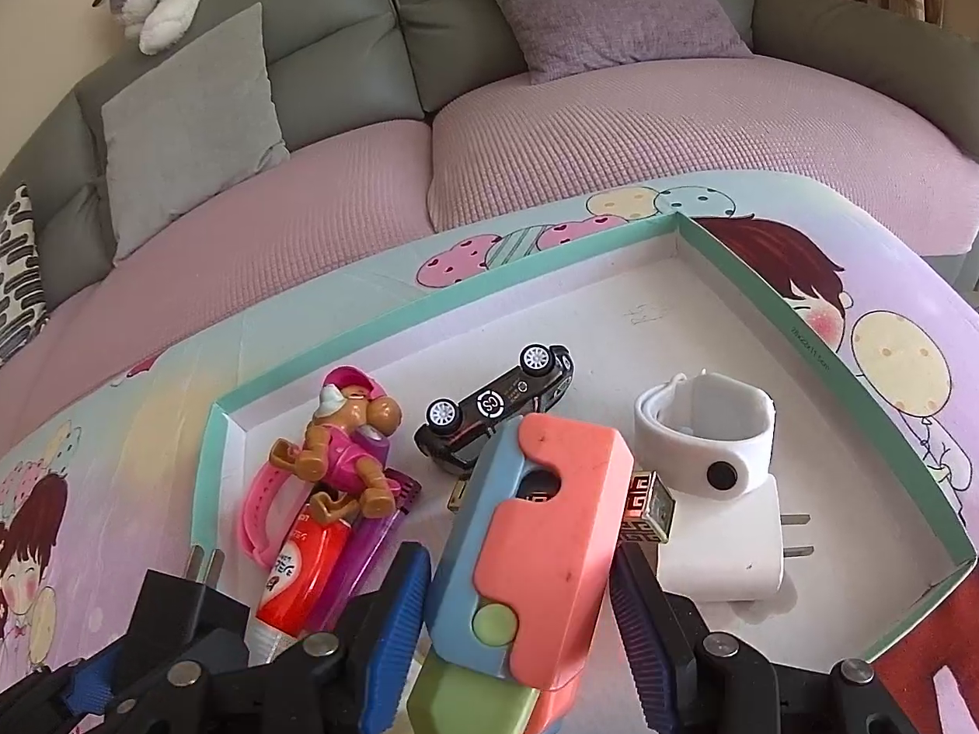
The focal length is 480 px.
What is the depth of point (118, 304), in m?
0.495
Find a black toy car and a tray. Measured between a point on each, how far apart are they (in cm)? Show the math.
Black toy car: pixel (456, 432), depth ≈ 18.2 cm
Tray: pixel (646, 302), depth ≈ 23.9 cm
Offset across the image ≈ 11.4 cm
Depth offset = 23.9 − 18.2 = 5.7 cm
Straight-line distance = √(offset across the image² + depth offset²) = √(11.4² + 5.7²) = 12.7 cm
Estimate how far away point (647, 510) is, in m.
0.127
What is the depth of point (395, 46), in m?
0.665
